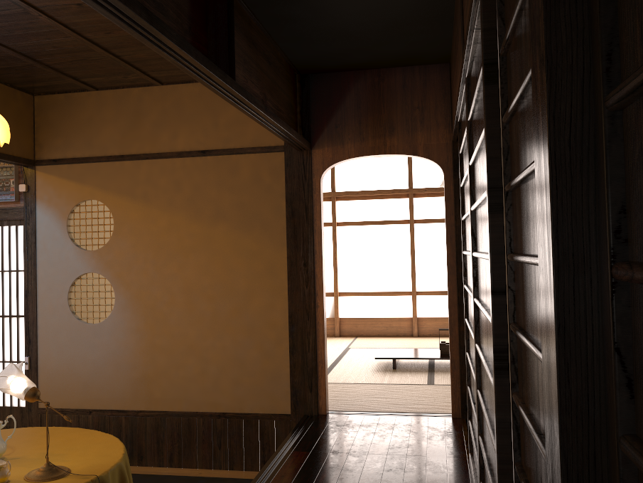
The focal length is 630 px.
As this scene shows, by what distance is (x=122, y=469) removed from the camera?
303cm

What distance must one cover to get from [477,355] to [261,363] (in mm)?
2485

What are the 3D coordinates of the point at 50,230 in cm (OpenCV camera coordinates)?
(-224, -9, 519)

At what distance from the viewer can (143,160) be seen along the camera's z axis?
5.05 meters

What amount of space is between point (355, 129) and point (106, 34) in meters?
1.87

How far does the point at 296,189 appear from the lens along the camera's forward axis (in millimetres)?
4808

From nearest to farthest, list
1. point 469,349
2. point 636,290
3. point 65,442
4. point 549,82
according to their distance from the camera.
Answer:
point 636,290
point 549,82
point 65,442
point 469,349

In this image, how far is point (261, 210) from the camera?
4867 millimetres

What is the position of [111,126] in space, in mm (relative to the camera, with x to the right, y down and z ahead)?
(-1710, -933, 5097)

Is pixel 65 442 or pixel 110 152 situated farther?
pixel 110 152

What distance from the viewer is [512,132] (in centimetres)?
170

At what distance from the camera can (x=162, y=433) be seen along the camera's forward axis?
4984 millimetres

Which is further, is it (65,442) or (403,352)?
(403,352)

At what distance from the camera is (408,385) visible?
5.70 meters

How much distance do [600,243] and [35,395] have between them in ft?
9.01

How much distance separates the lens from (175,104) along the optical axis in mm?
5000

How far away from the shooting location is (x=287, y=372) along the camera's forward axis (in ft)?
15.8

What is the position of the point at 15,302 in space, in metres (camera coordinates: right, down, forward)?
(-3.39, 0.68, 6.93)

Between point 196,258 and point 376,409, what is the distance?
5.99ft

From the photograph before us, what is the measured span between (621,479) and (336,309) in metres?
8.28

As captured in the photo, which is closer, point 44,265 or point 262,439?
point 262,439

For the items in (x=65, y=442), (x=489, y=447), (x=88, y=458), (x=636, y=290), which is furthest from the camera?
(x=65, y=442)

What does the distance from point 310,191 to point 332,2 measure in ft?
5.46
